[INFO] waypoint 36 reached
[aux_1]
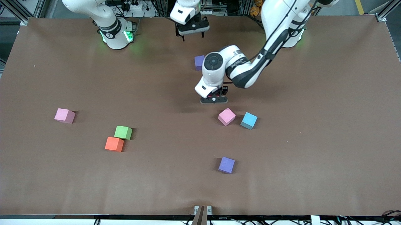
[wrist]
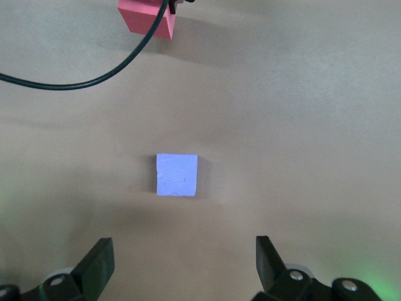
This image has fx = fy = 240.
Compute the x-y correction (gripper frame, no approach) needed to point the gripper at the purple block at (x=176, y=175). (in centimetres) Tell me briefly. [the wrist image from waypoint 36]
It needs 2.6 centimeters left and 0.1 centimeters up.
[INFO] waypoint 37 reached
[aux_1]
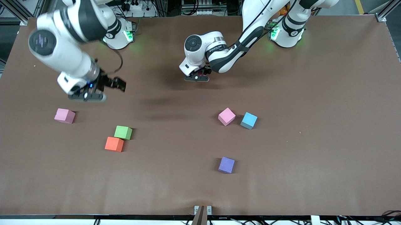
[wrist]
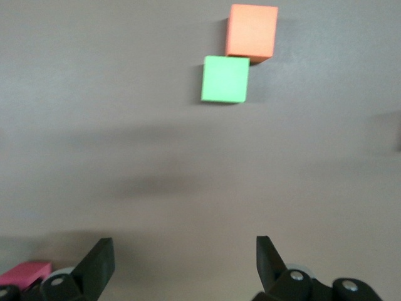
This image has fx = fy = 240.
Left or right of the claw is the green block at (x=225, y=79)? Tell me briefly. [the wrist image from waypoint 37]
I'm going with right.
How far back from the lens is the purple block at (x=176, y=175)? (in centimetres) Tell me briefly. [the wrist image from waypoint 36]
36.1 centimeters, roughly.
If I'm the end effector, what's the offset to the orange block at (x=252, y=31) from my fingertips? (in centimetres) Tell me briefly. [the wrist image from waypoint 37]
Looks like 8.0 centimeters right, 20.2 centimeters up and 18.7 centimeters forward.
